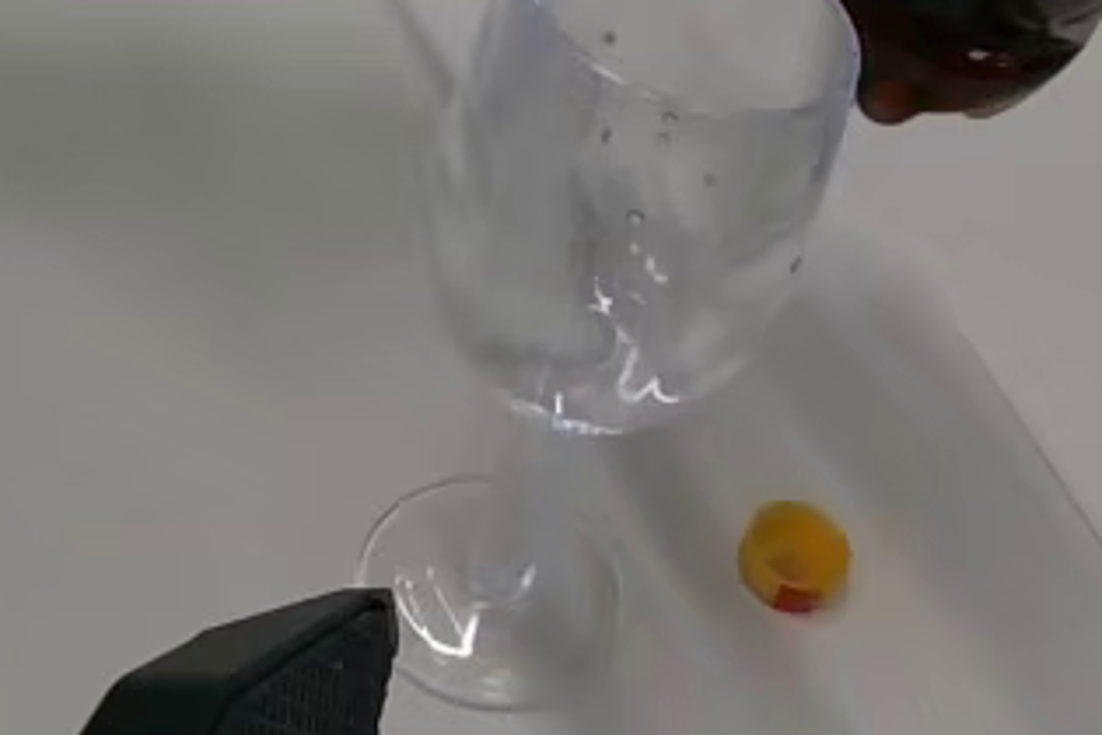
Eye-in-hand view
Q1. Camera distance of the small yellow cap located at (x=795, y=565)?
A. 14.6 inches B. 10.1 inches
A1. A

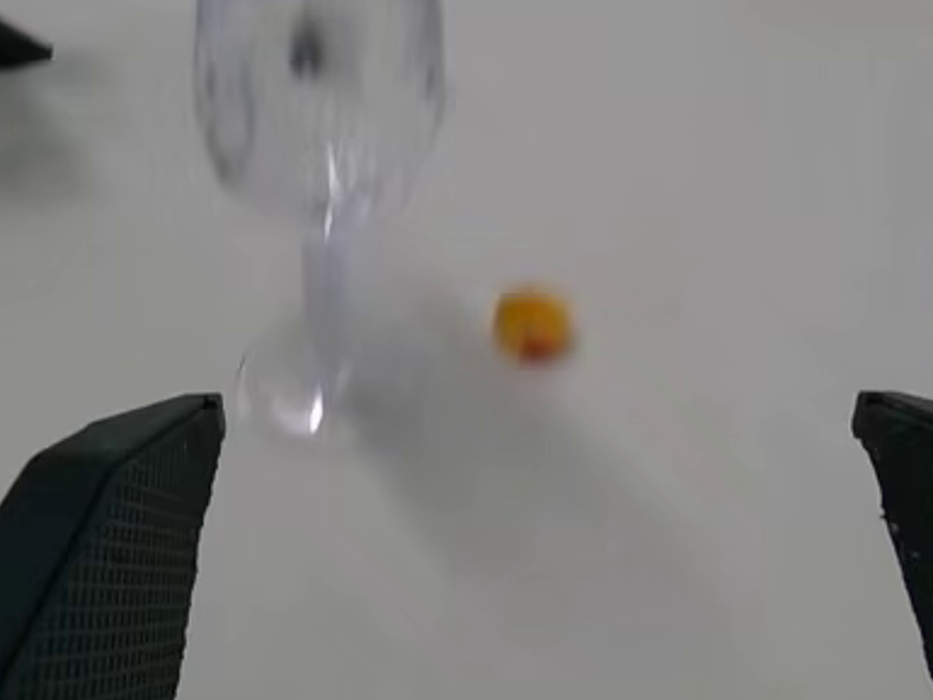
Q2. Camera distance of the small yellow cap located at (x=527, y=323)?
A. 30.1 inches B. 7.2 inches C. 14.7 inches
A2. C

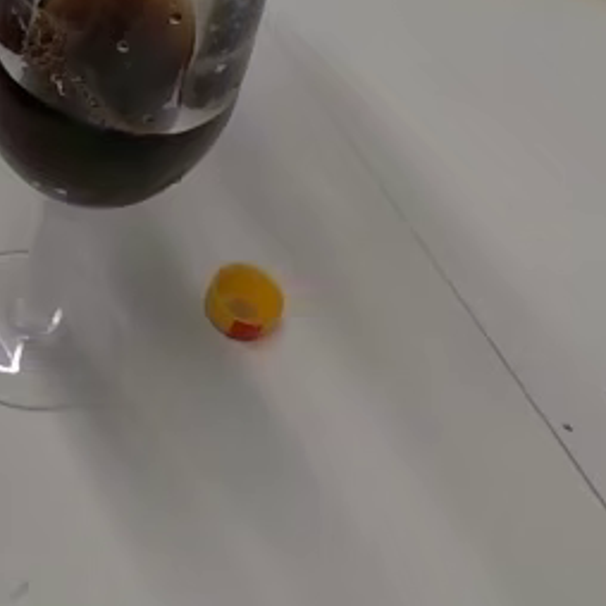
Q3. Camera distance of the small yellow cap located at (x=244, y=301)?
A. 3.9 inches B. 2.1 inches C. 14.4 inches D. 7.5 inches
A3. C

